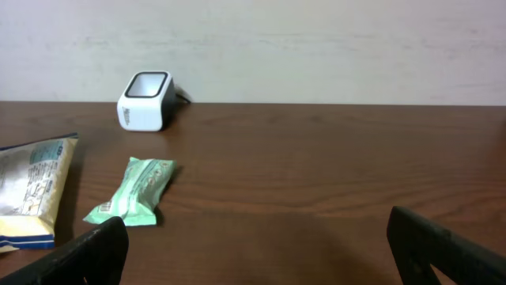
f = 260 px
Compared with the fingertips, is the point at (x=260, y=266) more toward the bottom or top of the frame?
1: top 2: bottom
2
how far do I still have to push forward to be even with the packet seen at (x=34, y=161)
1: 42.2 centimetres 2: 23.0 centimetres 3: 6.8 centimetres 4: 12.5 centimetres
2
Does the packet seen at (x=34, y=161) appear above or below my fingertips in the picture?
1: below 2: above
2
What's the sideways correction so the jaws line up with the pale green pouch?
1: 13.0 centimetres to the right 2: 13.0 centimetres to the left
2
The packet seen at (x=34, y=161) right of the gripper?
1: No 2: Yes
1
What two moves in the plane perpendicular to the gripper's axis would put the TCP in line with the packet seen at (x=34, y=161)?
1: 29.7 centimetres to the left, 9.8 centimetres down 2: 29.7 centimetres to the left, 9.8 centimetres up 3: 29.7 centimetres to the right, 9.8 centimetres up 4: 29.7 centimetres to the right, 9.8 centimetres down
1
